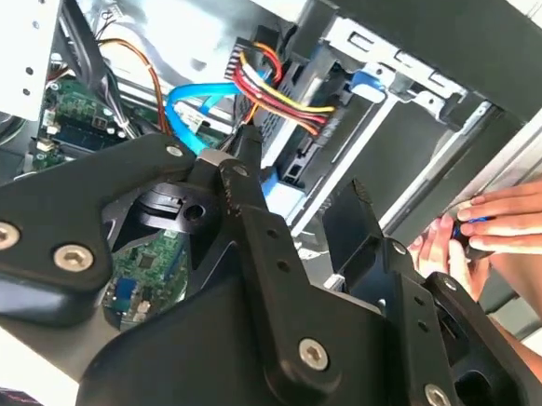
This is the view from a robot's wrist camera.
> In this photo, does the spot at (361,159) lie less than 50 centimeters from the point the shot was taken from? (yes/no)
Yes.
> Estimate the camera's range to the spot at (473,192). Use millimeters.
About 461 millimeters.
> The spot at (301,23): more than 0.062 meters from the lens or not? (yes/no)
Yes.
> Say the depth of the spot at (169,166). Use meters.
That's 0.098 meters.
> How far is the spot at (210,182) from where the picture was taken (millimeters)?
Depth: 108 millimeters.
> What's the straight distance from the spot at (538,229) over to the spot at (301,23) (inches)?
Close to 15.5 inches.
